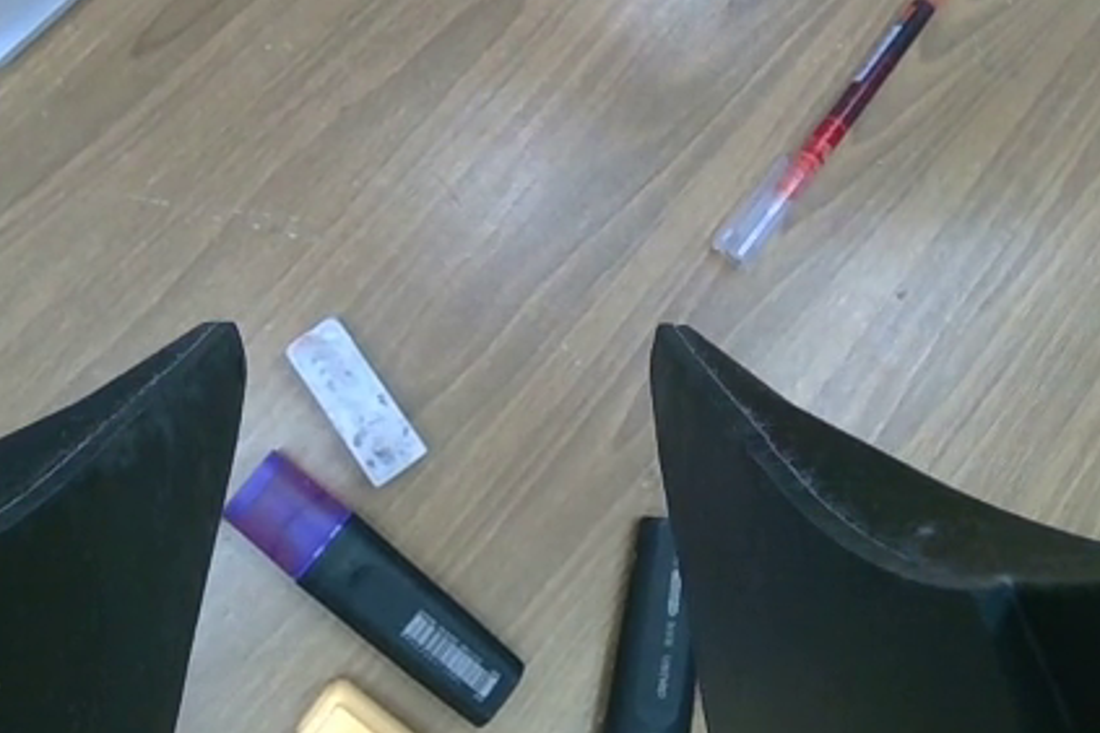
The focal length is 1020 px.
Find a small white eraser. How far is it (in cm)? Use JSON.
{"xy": [357, 398], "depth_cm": 32.8}
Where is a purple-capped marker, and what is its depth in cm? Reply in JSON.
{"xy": [380, 583], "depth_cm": 31.3}
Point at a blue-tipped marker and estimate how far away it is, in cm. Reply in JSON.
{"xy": [638, 690], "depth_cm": 31.3}
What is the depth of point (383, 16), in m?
0.372
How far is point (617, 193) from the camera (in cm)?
36.4
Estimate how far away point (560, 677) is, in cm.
32.5
